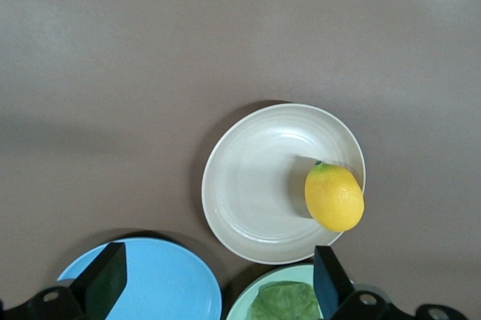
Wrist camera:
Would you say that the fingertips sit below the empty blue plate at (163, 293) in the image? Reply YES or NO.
NO.
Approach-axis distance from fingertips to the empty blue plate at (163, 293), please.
21.5 centimeters from the fingertips.
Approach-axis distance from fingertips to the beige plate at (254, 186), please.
21.8 centimeters from the fingertips.
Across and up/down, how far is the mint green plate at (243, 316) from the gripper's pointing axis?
Go 1.3 centimeters right and 18.9 centimeters down.
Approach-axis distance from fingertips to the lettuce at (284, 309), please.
24.0 centimeters from the fingertips.
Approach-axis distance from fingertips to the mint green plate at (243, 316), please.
23.5 centimeters from the fingertips.
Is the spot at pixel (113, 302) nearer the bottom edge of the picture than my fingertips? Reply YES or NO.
YES.
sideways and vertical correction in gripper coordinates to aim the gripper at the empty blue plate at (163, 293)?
Move the gripper 8.5 centimeters left and 14.6 centimeters down.
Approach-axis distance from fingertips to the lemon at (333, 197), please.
17.8 centimeters from the fingertips.
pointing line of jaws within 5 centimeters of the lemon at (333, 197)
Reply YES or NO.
NO.
